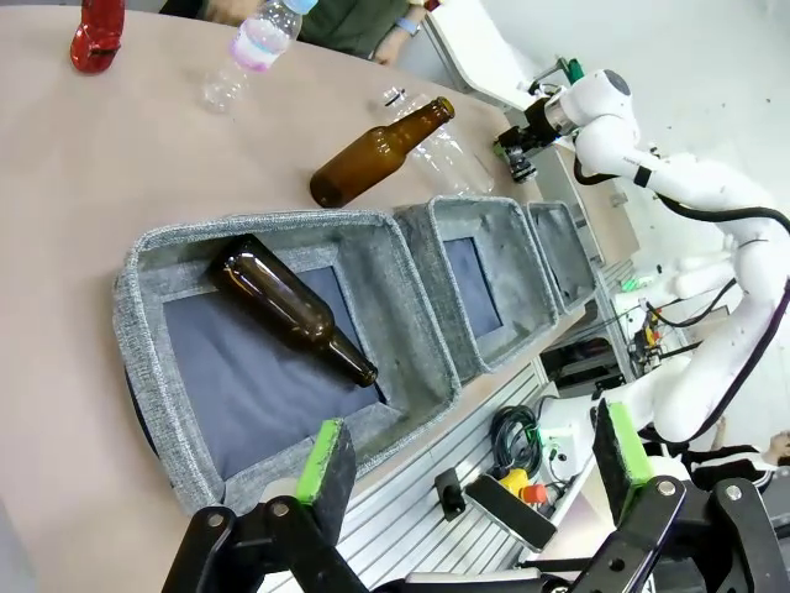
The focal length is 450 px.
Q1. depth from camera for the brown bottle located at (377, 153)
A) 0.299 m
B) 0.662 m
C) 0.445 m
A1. C) 0.445 m

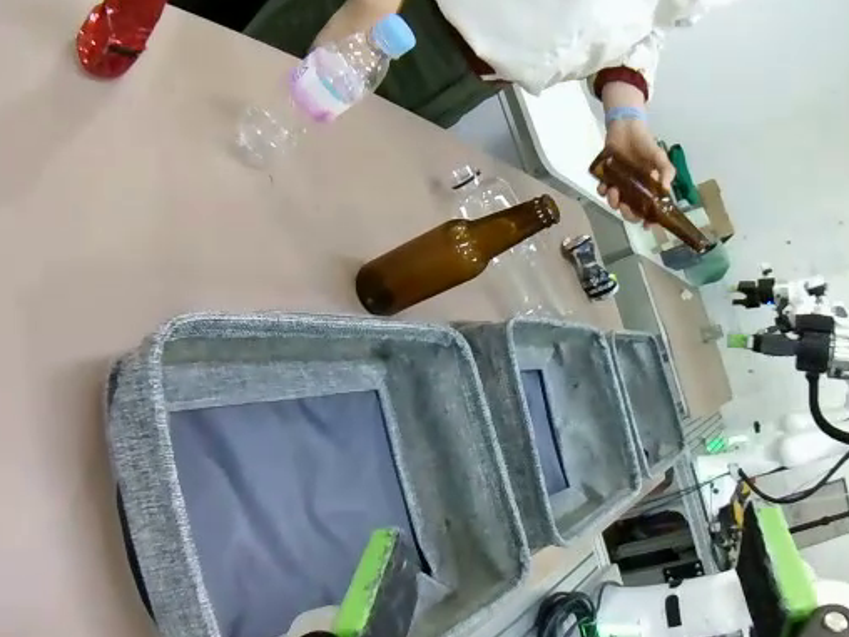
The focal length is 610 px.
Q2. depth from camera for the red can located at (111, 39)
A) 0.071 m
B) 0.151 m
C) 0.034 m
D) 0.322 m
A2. D) 0.322 m

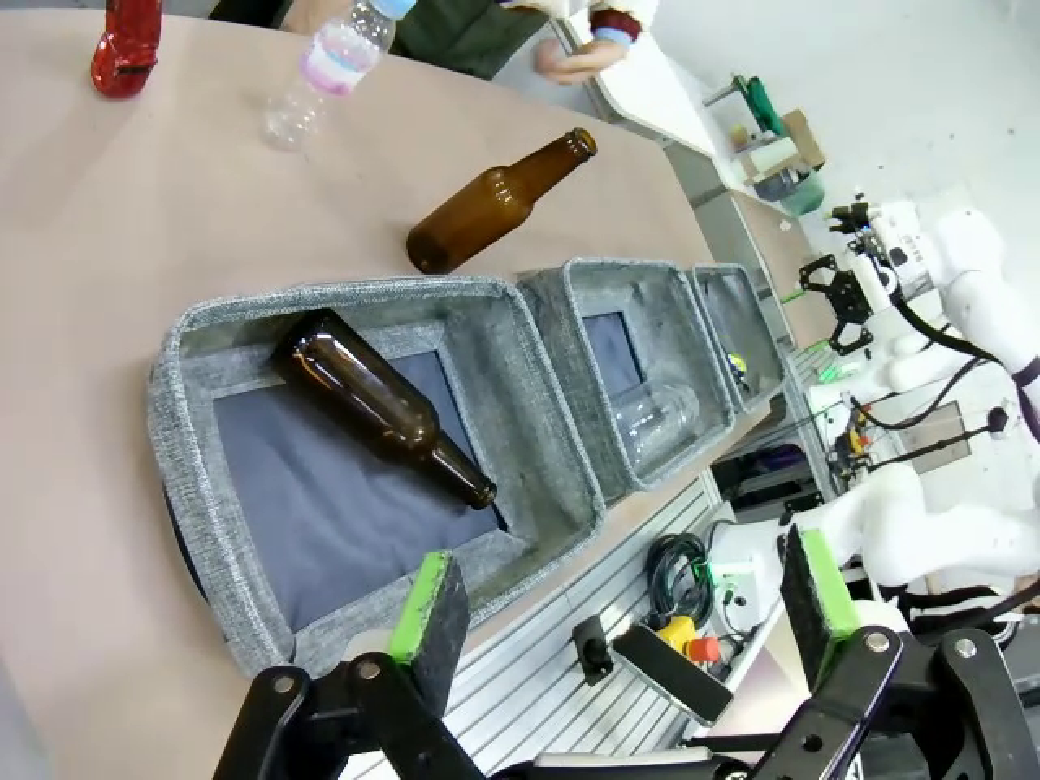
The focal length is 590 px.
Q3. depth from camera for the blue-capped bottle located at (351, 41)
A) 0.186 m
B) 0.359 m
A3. B) 0.359 m

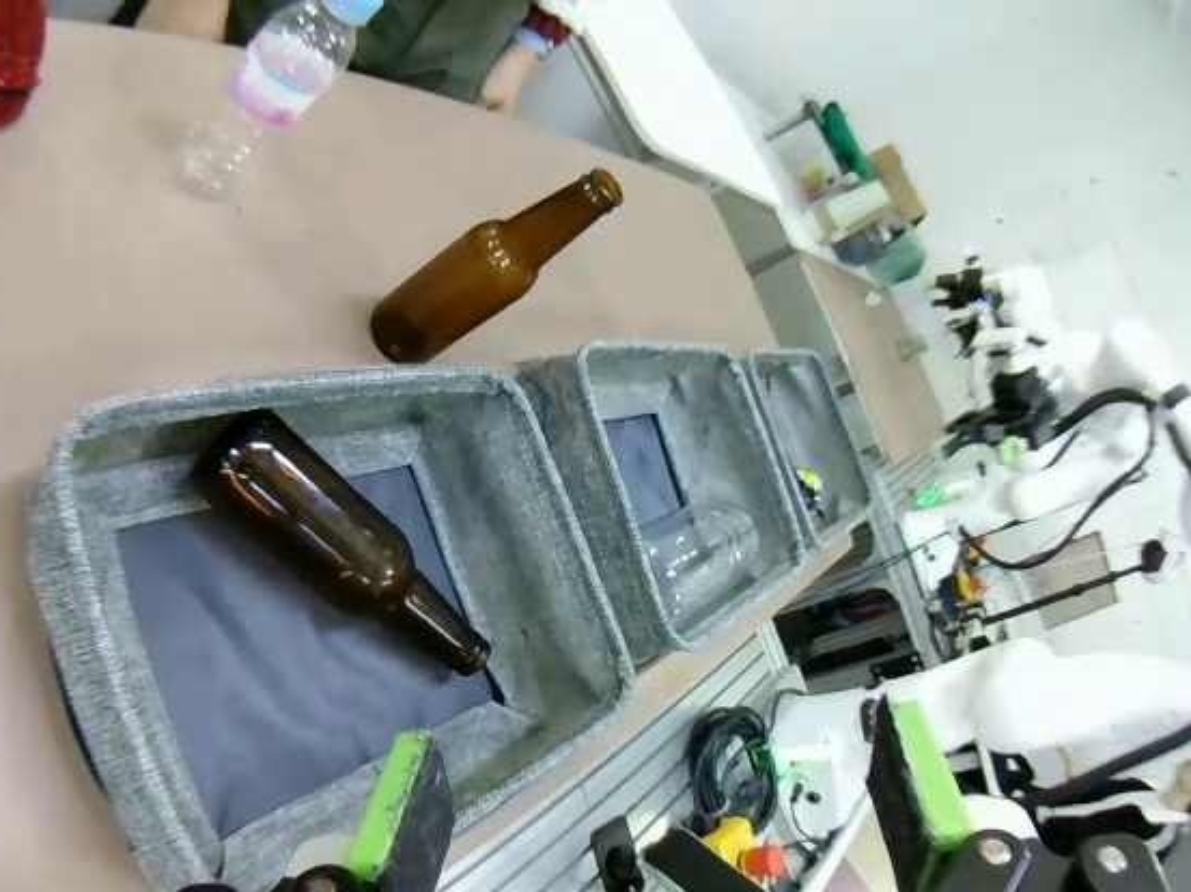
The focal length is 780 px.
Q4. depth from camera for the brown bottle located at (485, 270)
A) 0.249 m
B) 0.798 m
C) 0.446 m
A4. C) 0.446 m

